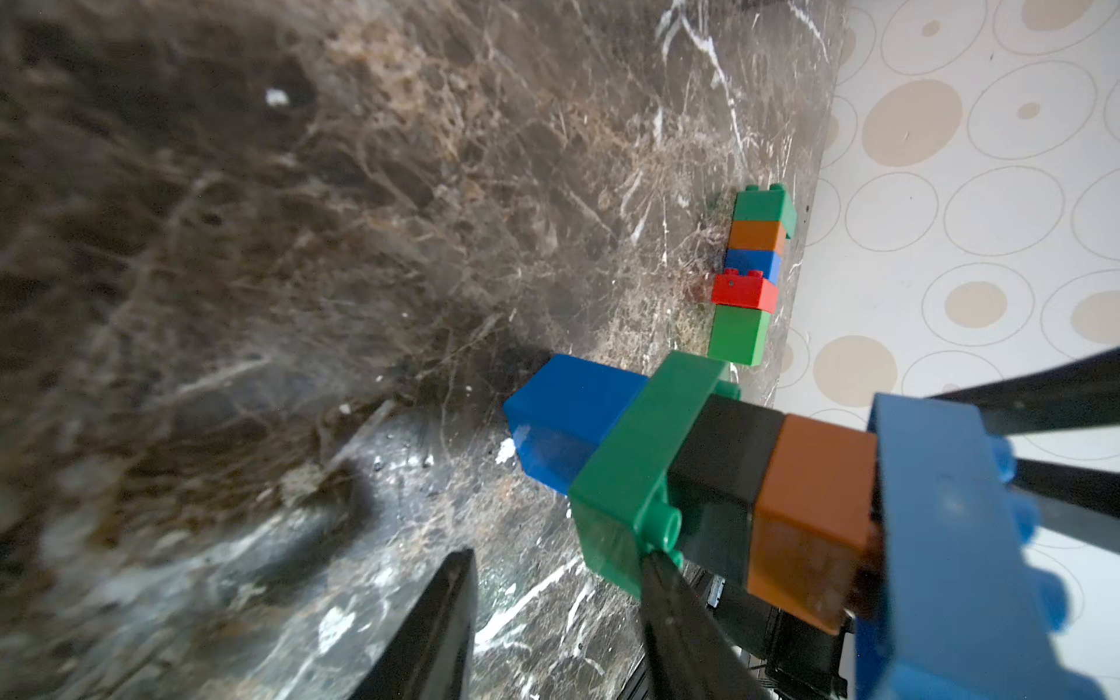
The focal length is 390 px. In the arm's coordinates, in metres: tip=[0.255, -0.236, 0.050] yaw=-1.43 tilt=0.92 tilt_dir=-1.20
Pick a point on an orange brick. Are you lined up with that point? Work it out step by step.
Orange brick: pixel (811, 531)
Spot straight below the gripper: (448, 502)
Gap right in the image ≈ 0.024 m
Gap up in the image ≈ 0.020 m (as if seen from straight overhead; perspective puts the point's pixel below the landing spot)
Image right, in the arm's axes = (cos(yaw), sin(yaw)) = (cos(-1.43), sin(-1.43)) = (0.140, -0.990)
Image up, in the arm's axes = (-sin(yaw), cos(yaw)) = (0.990, 0.140)
Move = gap right × image right + gap up × image up = 0.024 × (0.140, -0.990) + 0.020 × (0.990, 0.140) = (0.023, -0.021) m
Goal = tip + move = (0.255, -0.236) + (0.023, -0.021) = (0.278, -0.257) m
Length of the move = √(0.023² + (-0.021)²) = 0.031 m
Lined up (within 0.02 m)? 0.031 ≥ 0.02, so no
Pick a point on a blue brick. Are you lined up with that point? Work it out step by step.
Blue brick: pixel (566, 409)
Spot straight below the gripper: (448, 502)
Gap right in the image ≈ 0.031 m
Gap up in the image ≈ 0.024 m
Image right, in the arm's axes = (cos(yaw), sin(yaw)) = (cos(-1.43), sin(-1.43)) = (0.140, -0.990)
Image up, in the arm's axes = (-sin(yaw), cos(yaw)) = (0.990, 0.140)
Move = gap right × image right + gap up × image up = 0.031 × (0.140, -0.990) + 0.024 × (0.990, 0.140) = (0.028, -0.027) m
Goal = tip + move = (0.255, -0.236) + (0.028, -0.027) = (0.283, -0.263) m
Length of the move = √(0.028² + (-0.027)²) = 0.039 m
Lined up (within 0.02 m)? 0.039 ≥ 0.02, so no
